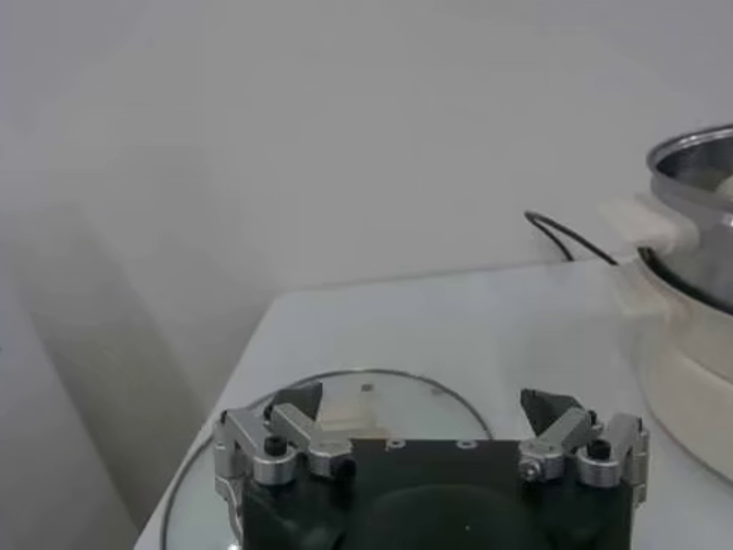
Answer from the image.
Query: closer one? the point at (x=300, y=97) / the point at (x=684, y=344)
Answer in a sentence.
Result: The point at (x=684, y=344) is closer.
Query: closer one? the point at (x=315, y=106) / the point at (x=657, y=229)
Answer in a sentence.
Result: The point at (x=657, y=229) is closer.
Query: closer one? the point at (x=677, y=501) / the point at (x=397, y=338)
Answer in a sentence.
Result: The point at (x=677, y=501) is closer.
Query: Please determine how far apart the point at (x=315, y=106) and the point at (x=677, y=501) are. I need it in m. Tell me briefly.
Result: 0.581 meters or so.
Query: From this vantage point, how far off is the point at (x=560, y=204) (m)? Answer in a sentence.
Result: It's roughly 0.685 meters from the lens.
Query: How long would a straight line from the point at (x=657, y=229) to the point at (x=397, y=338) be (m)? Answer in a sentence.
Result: The distance is about 0.343 meters.
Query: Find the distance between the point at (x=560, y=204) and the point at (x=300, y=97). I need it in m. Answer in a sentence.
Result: That's roughly 0.388 meters.
